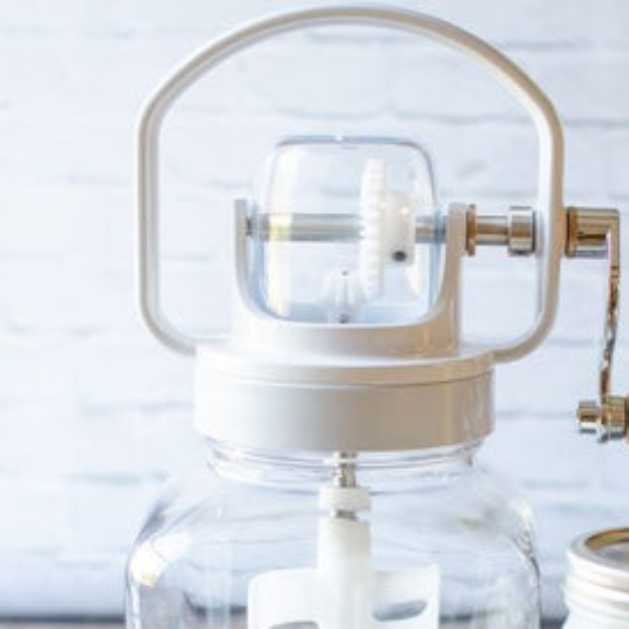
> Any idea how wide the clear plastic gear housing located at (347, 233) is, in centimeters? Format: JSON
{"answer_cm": 9.1}
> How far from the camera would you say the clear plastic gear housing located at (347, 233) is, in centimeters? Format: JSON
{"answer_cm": 111.1}
